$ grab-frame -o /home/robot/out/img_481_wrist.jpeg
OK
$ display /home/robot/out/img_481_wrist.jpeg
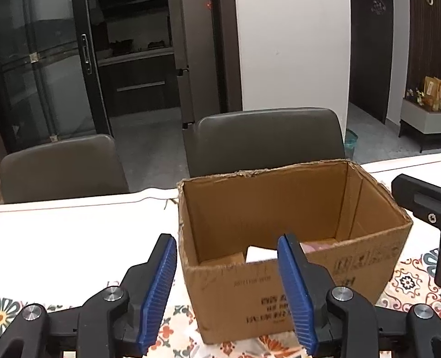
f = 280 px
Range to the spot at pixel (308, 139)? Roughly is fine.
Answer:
66 cm
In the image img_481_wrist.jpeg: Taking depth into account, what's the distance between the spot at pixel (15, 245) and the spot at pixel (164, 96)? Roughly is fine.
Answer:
292 cm
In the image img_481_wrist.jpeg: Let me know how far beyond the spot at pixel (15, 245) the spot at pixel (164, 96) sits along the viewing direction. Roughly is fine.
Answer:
270 cm
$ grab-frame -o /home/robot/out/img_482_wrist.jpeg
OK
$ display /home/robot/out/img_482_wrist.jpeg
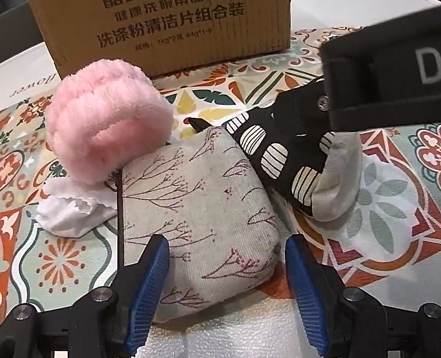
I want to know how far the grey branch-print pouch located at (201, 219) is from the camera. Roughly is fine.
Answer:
13 cm
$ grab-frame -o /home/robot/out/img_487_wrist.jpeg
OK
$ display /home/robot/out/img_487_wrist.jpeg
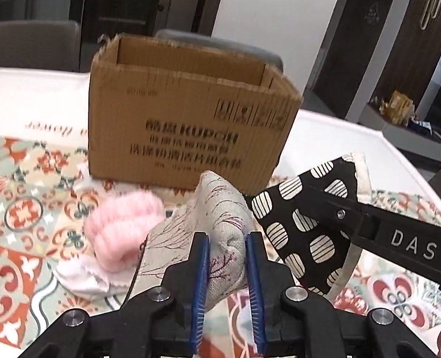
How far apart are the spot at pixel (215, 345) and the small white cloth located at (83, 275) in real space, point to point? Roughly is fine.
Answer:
13 cm
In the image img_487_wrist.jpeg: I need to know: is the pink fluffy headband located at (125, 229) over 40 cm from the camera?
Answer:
no
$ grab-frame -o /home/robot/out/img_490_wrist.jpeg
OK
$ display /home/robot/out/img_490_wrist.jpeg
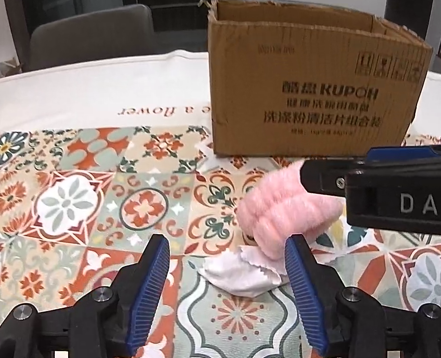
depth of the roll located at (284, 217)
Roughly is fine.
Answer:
19 cm
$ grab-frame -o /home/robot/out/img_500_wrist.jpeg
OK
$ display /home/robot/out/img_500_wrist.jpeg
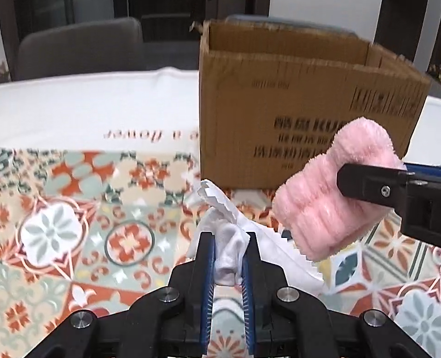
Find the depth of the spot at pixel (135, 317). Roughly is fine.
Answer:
7 cm
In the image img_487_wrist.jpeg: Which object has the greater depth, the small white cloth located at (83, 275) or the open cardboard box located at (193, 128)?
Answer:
the open cardboard box
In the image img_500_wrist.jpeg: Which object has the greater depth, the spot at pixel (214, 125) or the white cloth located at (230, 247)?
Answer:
the spot at pixel (214, 125)
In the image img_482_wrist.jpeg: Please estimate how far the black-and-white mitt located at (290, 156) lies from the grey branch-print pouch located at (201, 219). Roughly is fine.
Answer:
5 cm
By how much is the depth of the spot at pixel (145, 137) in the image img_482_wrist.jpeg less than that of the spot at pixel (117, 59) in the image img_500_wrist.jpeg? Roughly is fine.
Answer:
43 cm
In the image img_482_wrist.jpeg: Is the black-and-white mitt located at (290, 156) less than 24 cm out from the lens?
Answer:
yes
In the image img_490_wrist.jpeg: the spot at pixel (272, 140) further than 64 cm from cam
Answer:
no
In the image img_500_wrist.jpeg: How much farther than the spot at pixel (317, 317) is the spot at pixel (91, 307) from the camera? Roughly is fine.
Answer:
13 cm
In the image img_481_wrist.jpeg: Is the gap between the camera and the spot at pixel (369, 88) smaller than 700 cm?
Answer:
yes
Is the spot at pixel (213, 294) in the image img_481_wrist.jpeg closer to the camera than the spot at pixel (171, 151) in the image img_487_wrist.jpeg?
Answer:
yes
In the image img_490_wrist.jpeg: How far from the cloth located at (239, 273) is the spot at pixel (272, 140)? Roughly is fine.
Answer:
15 cm
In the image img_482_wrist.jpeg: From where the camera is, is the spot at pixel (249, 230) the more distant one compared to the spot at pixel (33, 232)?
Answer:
no
